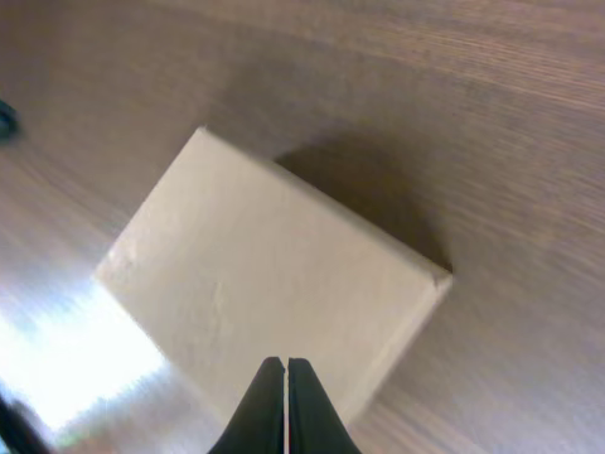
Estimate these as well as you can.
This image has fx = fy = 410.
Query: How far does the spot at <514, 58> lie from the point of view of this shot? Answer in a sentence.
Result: The spot at <514, 58> has a depth from the camera of 11.8in.
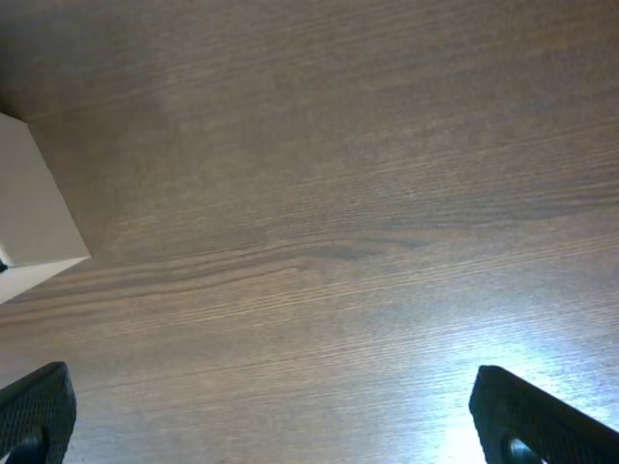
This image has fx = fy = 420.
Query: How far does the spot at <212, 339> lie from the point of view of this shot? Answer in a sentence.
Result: The spot at <212, 339> has a depth from the camera of 13.9in.
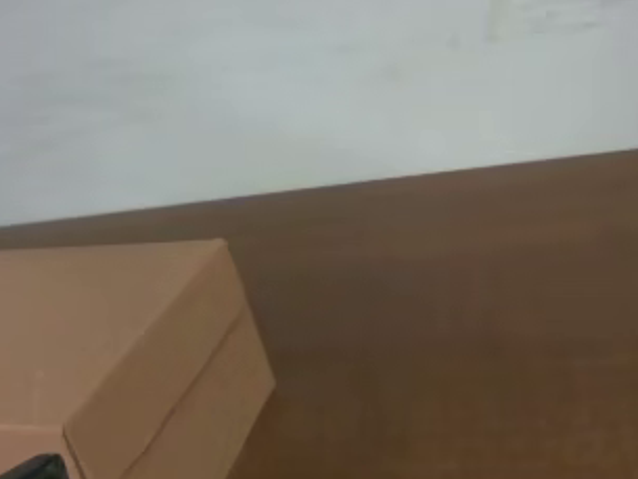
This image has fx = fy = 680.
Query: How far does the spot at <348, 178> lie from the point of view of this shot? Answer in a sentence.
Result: The spot at <348, 178> has a depth from the camera of 25.6in.
